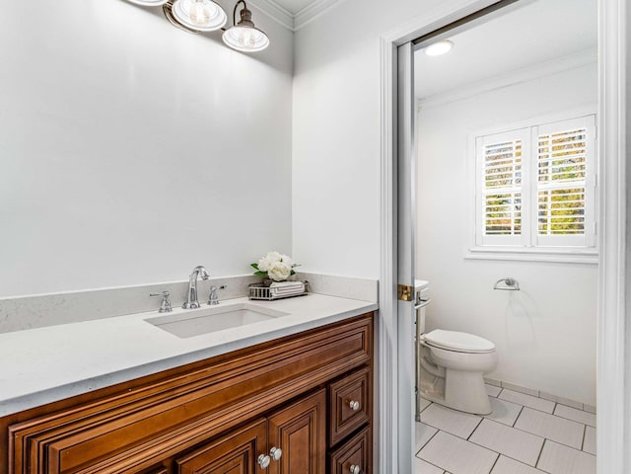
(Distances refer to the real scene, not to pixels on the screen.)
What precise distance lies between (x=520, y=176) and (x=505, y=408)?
5.41 feet

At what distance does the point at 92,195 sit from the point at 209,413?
2.85 ft

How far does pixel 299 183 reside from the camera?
71.1 inches

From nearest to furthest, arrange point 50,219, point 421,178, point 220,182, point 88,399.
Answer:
point 88,399 → point 50,219 → point 220,182 → point 421,178

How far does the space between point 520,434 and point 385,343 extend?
1229 millimetres

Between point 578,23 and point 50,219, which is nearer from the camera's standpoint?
point 50,219

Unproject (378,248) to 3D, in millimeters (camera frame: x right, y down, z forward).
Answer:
(284, 51, 1462)

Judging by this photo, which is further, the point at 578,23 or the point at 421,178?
the point at 421,178

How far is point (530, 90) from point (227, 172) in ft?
7.42

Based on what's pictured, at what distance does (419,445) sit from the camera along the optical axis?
1.82m

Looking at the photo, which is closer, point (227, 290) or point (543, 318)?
point (227, 290)

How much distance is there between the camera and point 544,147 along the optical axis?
2.30 metres

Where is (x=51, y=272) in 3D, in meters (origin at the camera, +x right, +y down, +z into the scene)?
(-0.89, 0.12, 1.08)

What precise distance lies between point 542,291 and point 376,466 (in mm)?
1702

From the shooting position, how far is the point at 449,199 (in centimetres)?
274

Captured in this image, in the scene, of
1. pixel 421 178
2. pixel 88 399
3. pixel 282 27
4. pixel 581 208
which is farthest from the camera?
pixel 421 178

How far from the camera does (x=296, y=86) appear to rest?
184cm

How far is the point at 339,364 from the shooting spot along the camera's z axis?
4.05ft

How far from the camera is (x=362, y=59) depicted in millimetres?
1539

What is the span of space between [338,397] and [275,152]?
4.05ft

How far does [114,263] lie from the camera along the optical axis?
1.21m

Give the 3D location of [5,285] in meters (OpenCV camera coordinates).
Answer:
(-0.97, 0.15, 1.01)

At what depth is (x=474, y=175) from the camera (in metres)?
2.61
